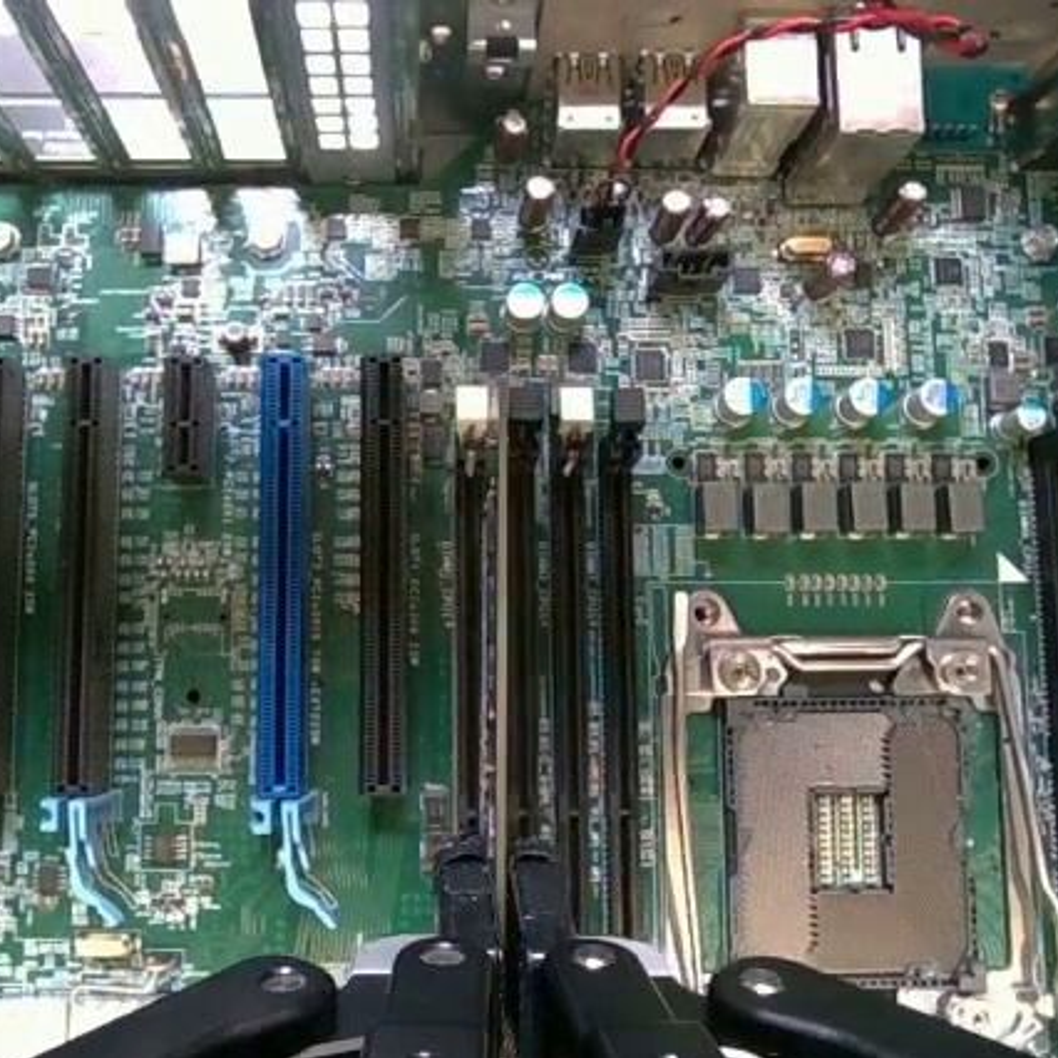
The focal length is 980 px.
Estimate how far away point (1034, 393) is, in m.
0.210
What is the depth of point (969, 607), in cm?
20.5
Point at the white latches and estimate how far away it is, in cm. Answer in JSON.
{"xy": [475, 408], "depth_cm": 19.0}
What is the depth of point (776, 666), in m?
0.202
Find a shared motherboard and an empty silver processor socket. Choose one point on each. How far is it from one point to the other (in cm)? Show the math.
Shared motherboard: pixel (170, 646), depth ~ 20.4 cm
Empty silver processor socket: pixel (855, 833), depth ~ 19.9 cm
Gap across the image ~ 14.6 cm
Depth gap = 20.4 - 19.9 = 0.5 cm
Straight-line distance = sqrt(gap across the image**2 + depth gap**2) = sqrt(14.6**2 + 0.5**2) = 14.6 cm
